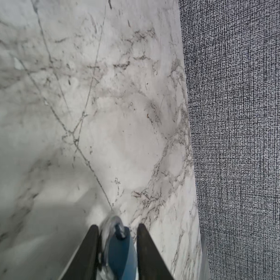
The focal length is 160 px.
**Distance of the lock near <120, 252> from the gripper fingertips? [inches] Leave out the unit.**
0.4

